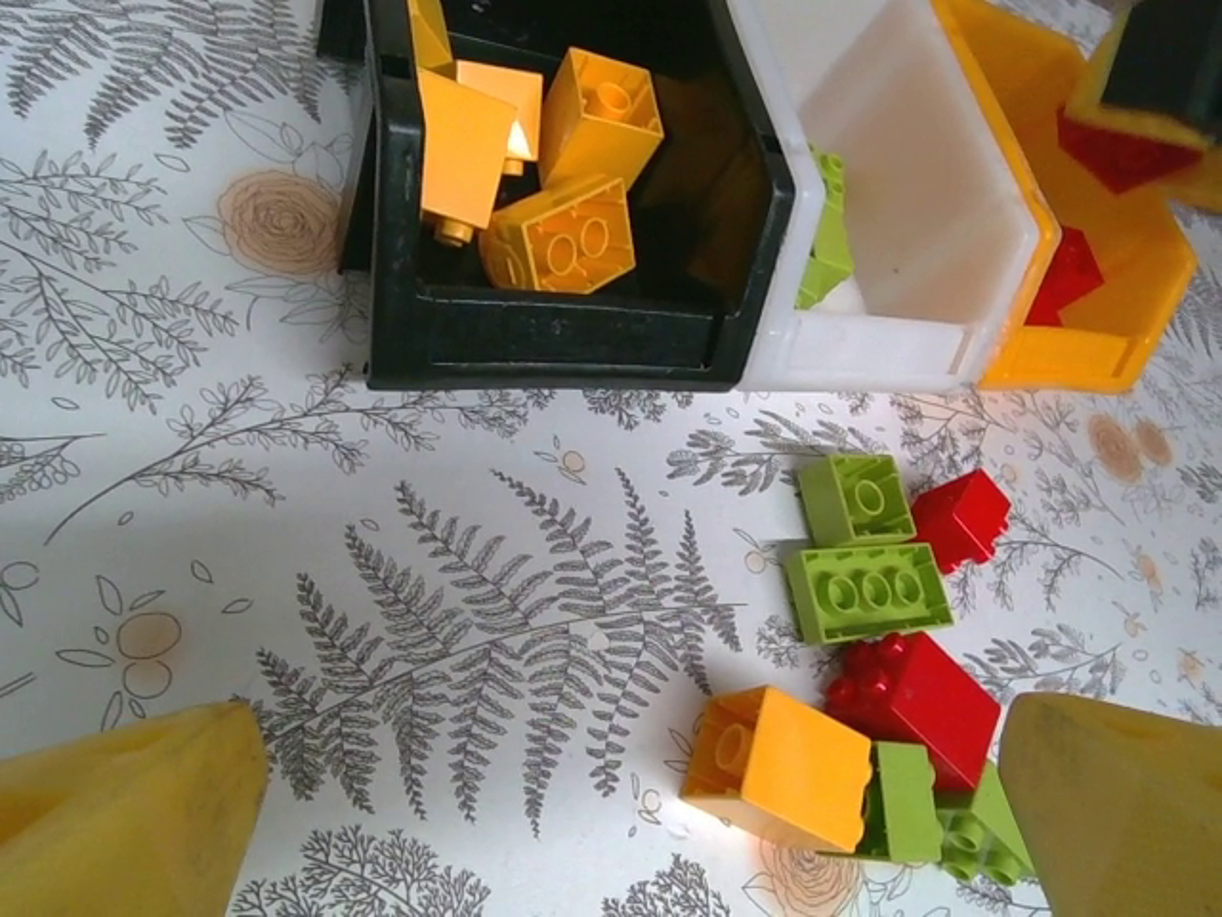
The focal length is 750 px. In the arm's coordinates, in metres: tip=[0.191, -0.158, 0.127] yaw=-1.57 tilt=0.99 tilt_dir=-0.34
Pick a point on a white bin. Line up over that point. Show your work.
White bin: at (898, 172)
Where the gripper would land: (421, 780)
Error right in the image ≈ 0.171 m
Error up in the image ≈ 0.245 m
Image right, in the arm's axes = (cos(yaw), sin(yaw)) = (cos(-1.57), sin(-1.57)) = (0.001, -1.000)
Image up, in the arm's axes = (-sin(yaw), cos(yaw)) = (1.000, 0.001)
Move = error right × image right + error up × image up = 0.171 × (0.001, -1.000) + 0.245 × (1.000, 0.001) = (0.245, -0.171) m
Goal = tip + move = (0.191, -0.158) + (0.245, -0.171) = (0.436, -0.329) m
Length of the move = √(0.245² + (-0.171)²) = 0.299 m
Lined up already (within 0.02 m)? 0.299 ≥ 0.02, so no
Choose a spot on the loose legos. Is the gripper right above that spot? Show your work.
Loose legos: at (869, 583)
Where the gripper would land: (421, 780)
Error right in the image ≈ 0.153 m
Error up in the image ≈ 0.068 m
Image right, in the arm's axes = (cos(yaw), sin(yaw)) = (cos(-1.57), sin(-1.57)) = (0.001, -1.000)
Image up, in the arm's axes = (-sin(yaw), cos(yaw)) = (1.000, 0.001)
Move = error right × image right + error up × image up = 0.153 × (0.001, -1.000) + 0.068 × (1.000, 0.001) = (0.068, -0.153) m
Goal = tip + move = (0.191, -0.158) + (0.068, -0.153) = (0.259, -0.311) m
Length of the move = √(0.068² + (-0.153)²) = 0.167 m
Lined up (within 0.02 m)? 0.167 ≥ 0.02, so no
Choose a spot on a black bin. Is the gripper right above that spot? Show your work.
Black bin: at (556, 344)
Where the gripper would land: (421, 780)
Error right in the image ≈ 0.017 m
Error up in the image ≈ 0.113 m
Image right, in the arm's axes = (cos(yaw), sin(yaw)) = (cos(-1.57), sin(-1.57)) = (0.001, -1.000)
Image up, in the arm's axes = (-sin(yaw), cos(yaw)) = (1.000, 0.001)
Move = error right × image right + error up × image up = 0.017 × (0.001, -1.000) + 0.113 × (1.000, 0.001) = (0.113, -0.017) m
Goal = tip + move = (0.191, -0.158) + (0.113, -0.017) = (0.304, -0.175) m
Length of the move = √(0.113² + (-0.017)²) = 0.114 m
Lined up (within 0.02 m)? 0.114 ≥ 0.02, so no
